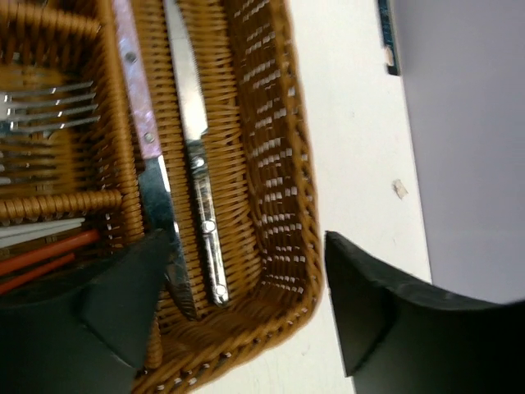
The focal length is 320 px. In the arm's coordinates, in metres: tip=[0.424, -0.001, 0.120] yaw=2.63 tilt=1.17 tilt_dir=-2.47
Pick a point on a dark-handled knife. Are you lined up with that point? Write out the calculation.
Dark-handled knife: at (197, 164)
Spot straight below the gripper: (161, 238)
Gap right in the picture ≈ 0.021 m
Gap up in the picture ≈ 0.053 m
Picture right, in the arm's axes = (cos(yaw), sin(yaw)) = (cos(2.63), sin(2.63)) = (-0.872, 0.490)
Picture up, in the arm's axes = (-sin(yaw), cos(yaw)) = (-0.490, -0.872)
Move = gap right × picture right + gap up × picture up = 0.021 × (-0.872, 0.490) + 0.053 × (-0.490, -0.872) = (-0.044, -0.036) m
Goal = tip + move = (0.424, -0.001) + (-0.044, -0.036) = (0.380, -0.037) m
Distance to move = √((-0.044)² + (-0.036)²) = 0.057 m
Lined up (within 0.02 m)? 0.057 ≥ 0.02, so no
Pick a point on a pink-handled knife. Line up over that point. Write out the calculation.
Pink-handled knife: at (135, 90)
Spot straight below the gripper: (161, 238)
Gap right in the picture ≈ -0.039 m
Gap up in the picture ≈ 0.076 m
Picture right, in the arm's axes = (cos(yaw), sin(yaw)) = (cos(2.63), sin(2.63)) = (-0.872, 0.490)
Picture up, in the arm's axes = (-sin(yaw), cos(yaw)) = (-0.490, -0.872)
Move = gap right × picture right + gap up × picture up = -0.039 × (-0.872, 0.490) + 0.076 × (-0.490, -0.872) = (-0.003, -0.085) m
Goal = tip + move = (0.424, -0.001) + (-0.003, -0.085) = (0.421, -0.086) m
Distance to move = √((-0.003)² + (-0.085)²) = 0.085 m
Lined up before the move (within 0.02 m)? 0.085 ≥ 0.02, so no
